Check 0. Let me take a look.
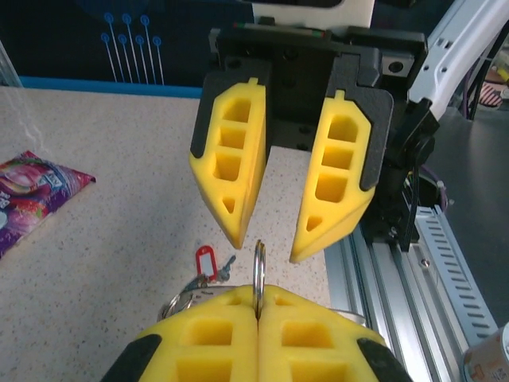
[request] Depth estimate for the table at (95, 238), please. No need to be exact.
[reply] 382 millimeters.
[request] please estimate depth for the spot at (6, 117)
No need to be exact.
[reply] 568 millimeters.
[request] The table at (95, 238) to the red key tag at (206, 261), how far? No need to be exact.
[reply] 143 millimeters.
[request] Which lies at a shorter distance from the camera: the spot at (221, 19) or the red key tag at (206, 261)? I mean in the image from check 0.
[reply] The red key tag at (206, 261).
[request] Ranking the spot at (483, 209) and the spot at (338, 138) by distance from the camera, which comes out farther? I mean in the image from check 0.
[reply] The spot at (483, 209).
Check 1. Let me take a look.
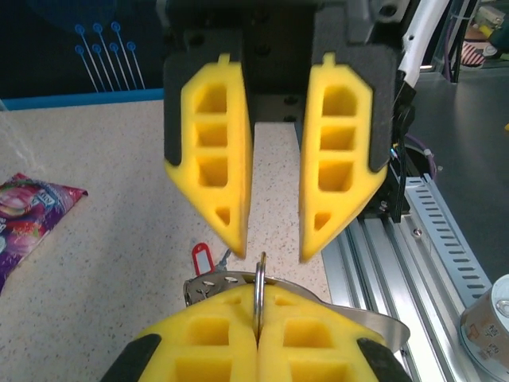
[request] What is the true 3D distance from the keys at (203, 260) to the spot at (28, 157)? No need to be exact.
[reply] 401 millimeters.
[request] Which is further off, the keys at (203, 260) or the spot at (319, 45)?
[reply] The keys at (203, 260).
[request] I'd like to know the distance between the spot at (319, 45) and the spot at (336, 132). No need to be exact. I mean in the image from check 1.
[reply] 28 millimeters.
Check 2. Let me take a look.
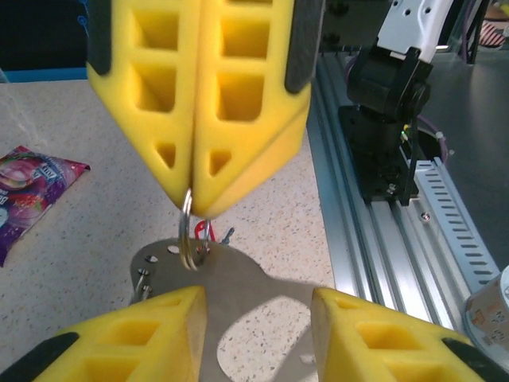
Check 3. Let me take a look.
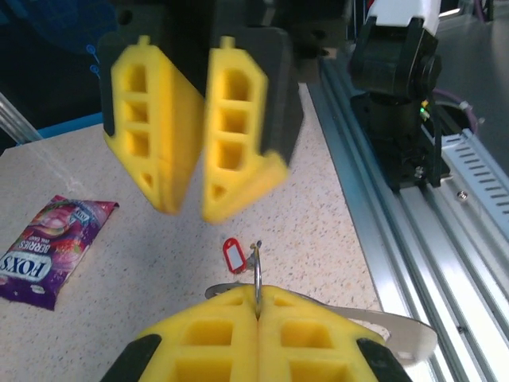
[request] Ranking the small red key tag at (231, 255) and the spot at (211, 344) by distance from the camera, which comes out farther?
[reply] The small red key tag at (231, 255).
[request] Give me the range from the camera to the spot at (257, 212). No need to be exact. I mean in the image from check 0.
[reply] 425 millimeters.
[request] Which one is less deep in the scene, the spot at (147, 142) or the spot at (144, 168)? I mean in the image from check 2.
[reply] The spot at (147, 142).
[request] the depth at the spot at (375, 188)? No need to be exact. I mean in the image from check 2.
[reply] 396 millimeters.
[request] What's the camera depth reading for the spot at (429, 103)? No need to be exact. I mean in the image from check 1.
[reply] 583 millimeters.
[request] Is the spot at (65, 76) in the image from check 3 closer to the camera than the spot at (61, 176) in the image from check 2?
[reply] No.
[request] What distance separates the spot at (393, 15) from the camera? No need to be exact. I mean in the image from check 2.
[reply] 325 millimeters.
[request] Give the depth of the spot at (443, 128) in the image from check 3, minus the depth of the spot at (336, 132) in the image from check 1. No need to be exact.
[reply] 320 millimeters.
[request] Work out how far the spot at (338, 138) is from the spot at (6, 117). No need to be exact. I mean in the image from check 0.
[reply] 673 millimeters.
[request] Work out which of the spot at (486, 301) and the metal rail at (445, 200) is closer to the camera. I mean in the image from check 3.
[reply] The spot at (486, 301).
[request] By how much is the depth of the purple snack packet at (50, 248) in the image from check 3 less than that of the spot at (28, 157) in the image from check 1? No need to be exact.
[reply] 125 millimeters.
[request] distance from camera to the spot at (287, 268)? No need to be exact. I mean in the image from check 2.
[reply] 337 millimeters.
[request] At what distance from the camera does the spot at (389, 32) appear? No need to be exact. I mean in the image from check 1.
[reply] 123 millimeters.
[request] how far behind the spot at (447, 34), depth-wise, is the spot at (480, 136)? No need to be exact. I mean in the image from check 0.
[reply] 256 millimeters.
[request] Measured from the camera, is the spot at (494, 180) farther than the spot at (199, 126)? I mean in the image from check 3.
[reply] Yes.
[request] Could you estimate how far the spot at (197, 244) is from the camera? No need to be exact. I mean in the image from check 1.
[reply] 386 millimeters.
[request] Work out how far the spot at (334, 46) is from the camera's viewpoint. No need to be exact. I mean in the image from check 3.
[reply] 128 millimeters.
